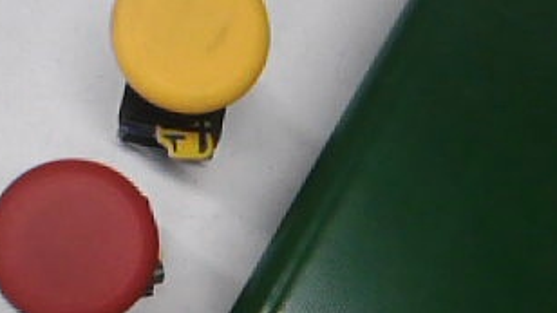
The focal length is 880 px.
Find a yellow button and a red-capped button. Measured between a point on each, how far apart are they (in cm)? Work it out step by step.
Yellow button: pixel (192, 26), depth ≈ 21.2 cm
Red-capped button: pixel (71, 239), depth ≈ 20.1 cm
Offset across the image ≈ 5.8 cm
Depth offset = 21.2 - 20.1 = 1.1 cm
Total distance = √(offset across the image² + depth offset²) = √(5.8² + 1.1²) = 5.9 cm
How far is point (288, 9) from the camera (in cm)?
29.1
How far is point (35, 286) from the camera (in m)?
0.20
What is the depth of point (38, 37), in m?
0.28
